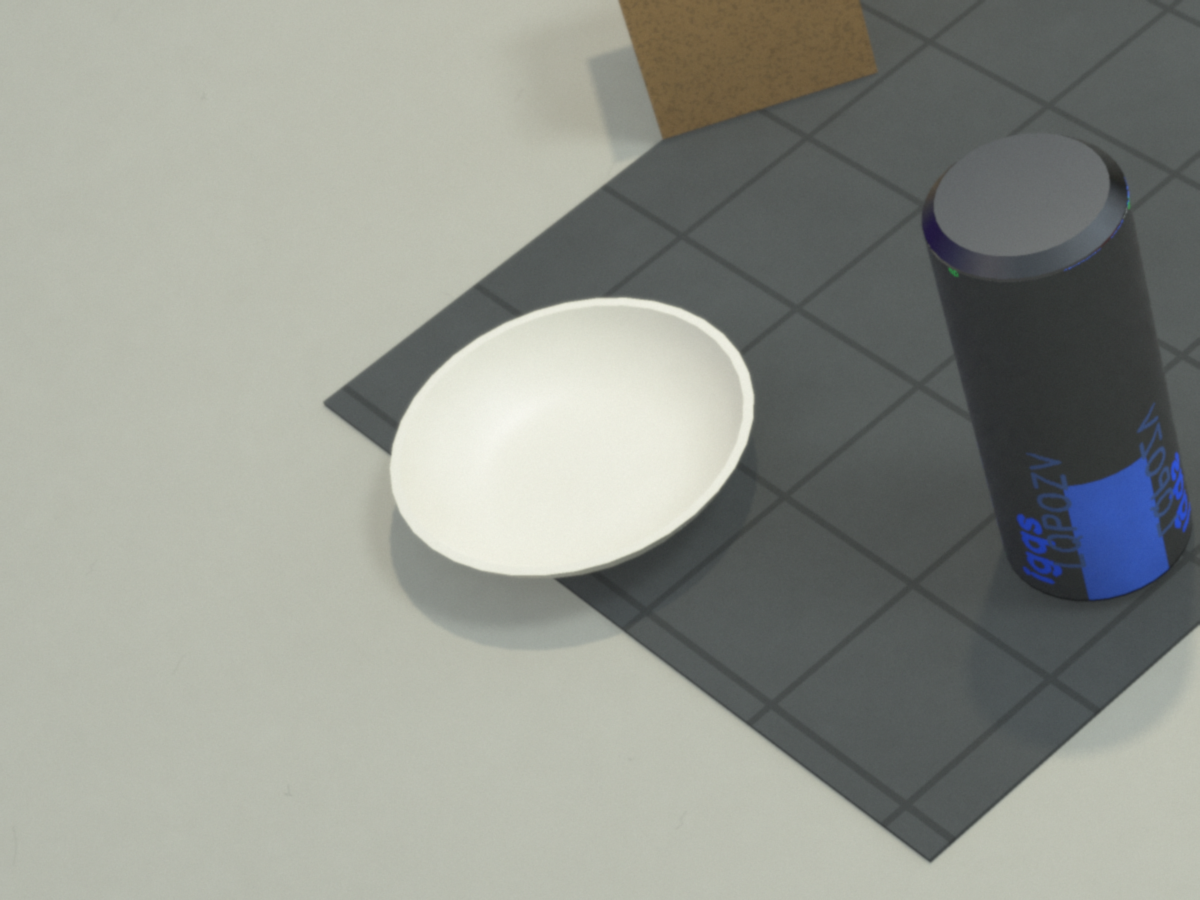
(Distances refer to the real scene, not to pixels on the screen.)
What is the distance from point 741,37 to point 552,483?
0.562 ft

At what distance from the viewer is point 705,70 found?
1.146m

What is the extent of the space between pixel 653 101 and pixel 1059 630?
25.8cm

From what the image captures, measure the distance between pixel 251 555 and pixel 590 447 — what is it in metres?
0.109

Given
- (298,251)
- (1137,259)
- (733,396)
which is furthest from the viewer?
(298,251)

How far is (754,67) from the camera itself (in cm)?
114.8

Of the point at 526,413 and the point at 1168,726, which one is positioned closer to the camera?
the point at 1168,726

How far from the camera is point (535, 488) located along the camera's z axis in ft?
3.490

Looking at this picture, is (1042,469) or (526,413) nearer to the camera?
(1042,469)

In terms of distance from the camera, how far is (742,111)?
1.160 metres

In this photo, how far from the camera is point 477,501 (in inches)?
41.91

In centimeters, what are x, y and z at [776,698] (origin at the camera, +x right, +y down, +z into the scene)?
(4.9, 6.9, 99.0)

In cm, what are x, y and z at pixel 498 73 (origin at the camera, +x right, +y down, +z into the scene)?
(-3.4, -12.8, 121.1)

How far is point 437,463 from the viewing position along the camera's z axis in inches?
42.11

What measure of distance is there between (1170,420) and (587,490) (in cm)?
18.7

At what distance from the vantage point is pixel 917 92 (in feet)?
3.767

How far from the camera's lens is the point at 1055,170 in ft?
2.984
